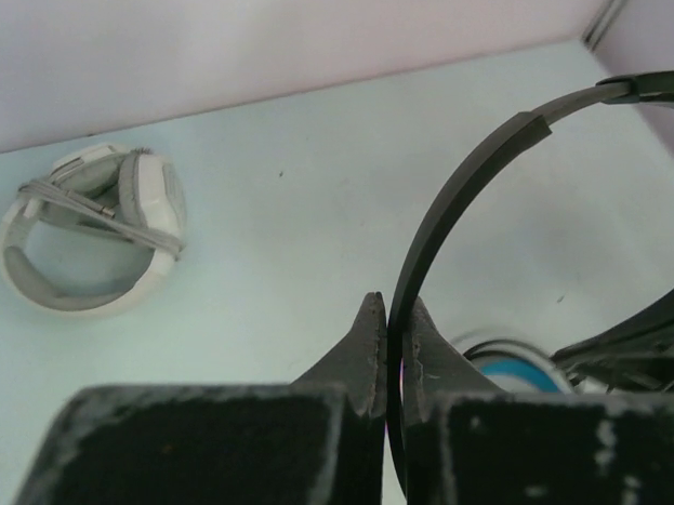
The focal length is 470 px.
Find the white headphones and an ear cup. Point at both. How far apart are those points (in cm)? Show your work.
White headphones: at (109, 177), depth ≈ 50.9 cm
Ear cup: at (129, 204), depth ≈ 49.6 cm
Difference in the image plane ≈ 4.3 cm
Depth difference = 50.9 - 49.6 = 1.3 cm
Total distance = sqrt(difference in the image plane^2 + depth difference^2) = sqrt(4.3^2 + 1.3^2) = 4.5 cm
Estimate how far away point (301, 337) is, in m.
0.559
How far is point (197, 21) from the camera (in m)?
0.560
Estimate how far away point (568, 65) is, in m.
0.885
